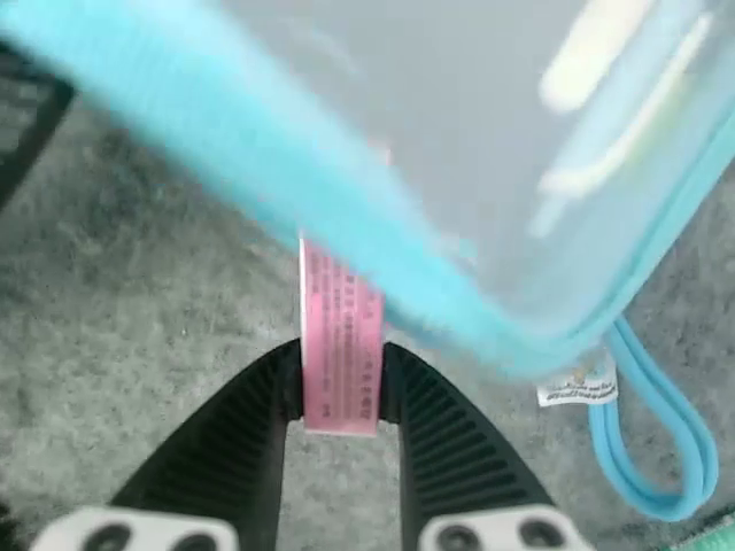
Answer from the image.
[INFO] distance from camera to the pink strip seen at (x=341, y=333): 0.12 meters
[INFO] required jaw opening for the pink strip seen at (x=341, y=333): 0.02 meters
